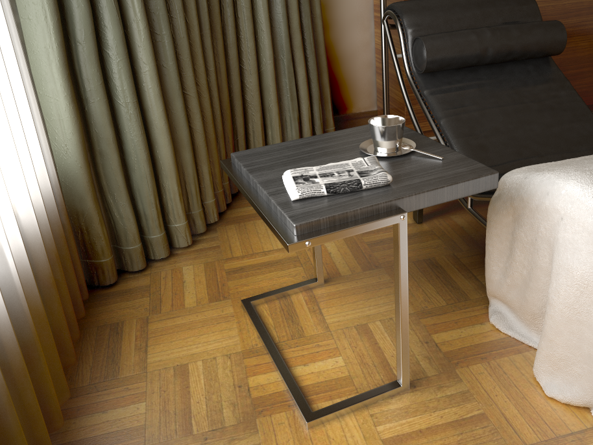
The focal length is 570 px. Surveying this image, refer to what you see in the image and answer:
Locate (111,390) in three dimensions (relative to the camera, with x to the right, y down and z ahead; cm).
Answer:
(-49, 44, 156)

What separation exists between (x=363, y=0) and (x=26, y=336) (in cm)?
241

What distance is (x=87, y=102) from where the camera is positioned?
5.85 feet

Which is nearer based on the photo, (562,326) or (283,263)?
(562,326)

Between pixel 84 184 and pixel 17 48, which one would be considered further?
pixel 84 184

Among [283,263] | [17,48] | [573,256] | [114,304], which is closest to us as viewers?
[573,256]

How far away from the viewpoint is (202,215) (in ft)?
7.35

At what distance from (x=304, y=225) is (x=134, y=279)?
105 cm

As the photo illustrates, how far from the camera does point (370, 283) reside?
6.19 feet

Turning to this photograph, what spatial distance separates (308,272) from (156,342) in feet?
1.80

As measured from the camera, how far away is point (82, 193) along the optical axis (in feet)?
6.02

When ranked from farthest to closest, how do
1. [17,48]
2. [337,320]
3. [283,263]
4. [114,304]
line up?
[283,263]
[114,304]
[337,320]
[17,48]

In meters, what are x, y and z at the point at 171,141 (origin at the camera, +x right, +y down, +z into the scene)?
(-0.44, -0.29, 2.01)

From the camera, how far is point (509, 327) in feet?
5.28

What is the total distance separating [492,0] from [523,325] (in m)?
1.25

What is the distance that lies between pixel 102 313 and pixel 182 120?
713 millimetres

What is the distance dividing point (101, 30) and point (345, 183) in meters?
0.99

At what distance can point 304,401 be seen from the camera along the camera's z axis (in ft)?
4.71

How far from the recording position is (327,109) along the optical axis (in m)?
2.92

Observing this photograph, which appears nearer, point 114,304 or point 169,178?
point 114,304

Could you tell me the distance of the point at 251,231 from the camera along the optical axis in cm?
228

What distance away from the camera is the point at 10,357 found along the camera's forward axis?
1179mm

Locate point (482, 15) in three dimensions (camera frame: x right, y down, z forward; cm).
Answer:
(70, -78, 208)
